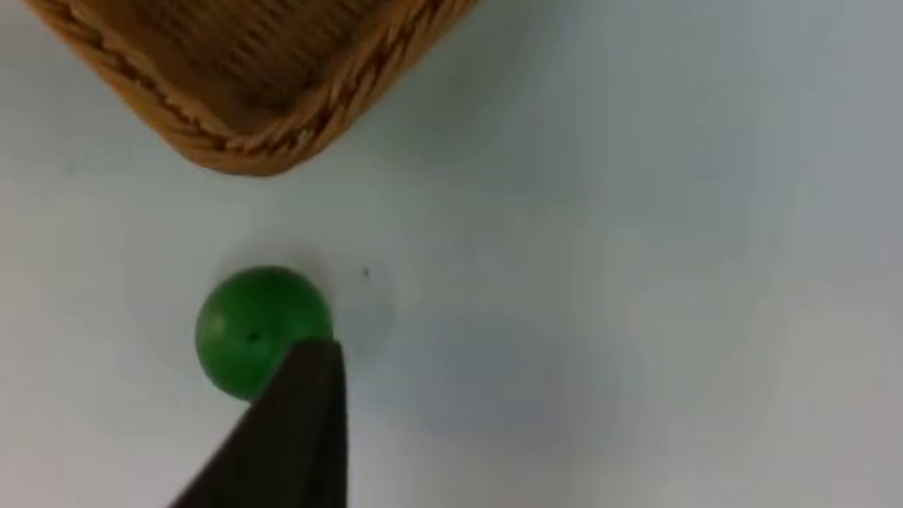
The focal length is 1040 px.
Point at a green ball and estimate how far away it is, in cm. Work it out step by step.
Pixel: (267, 308)
Endpoints: (203, 367), (310, 284)
Size in the image = √((310 − 203)² + (367 − 284)²) = 135 px
Actual size ≈ 4.2 cm
Distance from the camera = focal length × actual size / size in the image = 1040 × 4.2 / 135 = 32.4 cm
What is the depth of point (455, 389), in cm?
35.7
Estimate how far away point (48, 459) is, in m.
0.351
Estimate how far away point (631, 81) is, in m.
0.383
